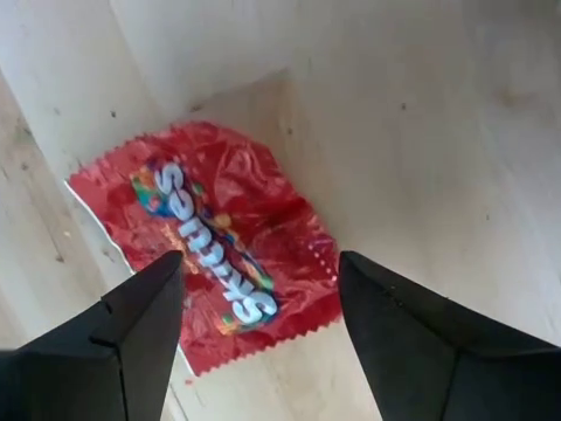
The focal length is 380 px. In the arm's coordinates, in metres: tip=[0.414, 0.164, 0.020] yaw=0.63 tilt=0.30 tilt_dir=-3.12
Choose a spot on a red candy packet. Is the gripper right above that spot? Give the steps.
Red candy packet: at (202, 244)
Going straight down, the gripper lands at: (277, 261)
Error right in the picture ≈ -0.023 m
Error up in the picture ≈ 0.004 m
Picture right, in the arm's axes = (cos(yaw), sin(yaw)) = (cos(0.63), sin(0.63)) = (0.808, 0.589)
Picture up, in the arm's axes = (-sin(yaw), cos(yaw)) = (-0.589, 0.808)
Move = error right × picture right + error up × picture up = -0.023 × (0.808, 0.589) + 0.004 × (-0.589, 0.808) = (-0.021, -0.010) m
New position = tip + move = (0.414, 0.164) + (-0.021, -0.010) = (0.393, 0.154) m
Distance to move = √((-0.021)² + (-0.010)²) = 0.023 m
Lined up (within 0.02 m)? 0.023 ≥ 0.02, so no
